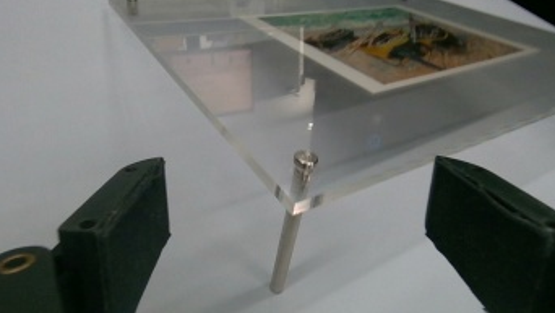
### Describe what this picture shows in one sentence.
Between two dark gripper fingers, a clear sheet with a metal pin through its corner stands out from a pale surface, with a colourful picture mounted on it.

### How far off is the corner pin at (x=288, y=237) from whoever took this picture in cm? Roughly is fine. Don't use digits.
Thirteen centimetres.

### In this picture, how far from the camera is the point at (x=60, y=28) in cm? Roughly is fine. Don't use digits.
Twenty-three centimetres.

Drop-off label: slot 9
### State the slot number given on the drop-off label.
The drop-off label gives slot 9.

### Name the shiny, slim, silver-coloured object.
It is a metal pin going through the corner of the clear sheet.

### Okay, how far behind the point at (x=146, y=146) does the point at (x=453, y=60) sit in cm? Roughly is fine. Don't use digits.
Four centimetres.

